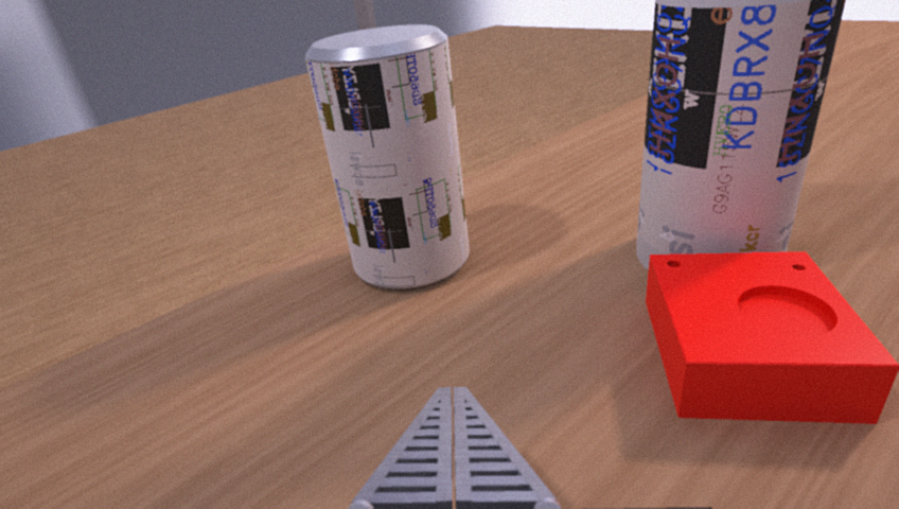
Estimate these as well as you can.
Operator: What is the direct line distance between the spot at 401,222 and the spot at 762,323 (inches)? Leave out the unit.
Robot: 6.2
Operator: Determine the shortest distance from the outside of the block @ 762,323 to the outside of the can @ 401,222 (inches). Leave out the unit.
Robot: 3.7
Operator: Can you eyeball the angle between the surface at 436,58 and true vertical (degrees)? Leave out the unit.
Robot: 0
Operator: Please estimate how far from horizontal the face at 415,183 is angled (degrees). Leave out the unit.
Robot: 90
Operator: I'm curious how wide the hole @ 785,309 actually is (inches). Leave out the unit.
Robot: 1.2
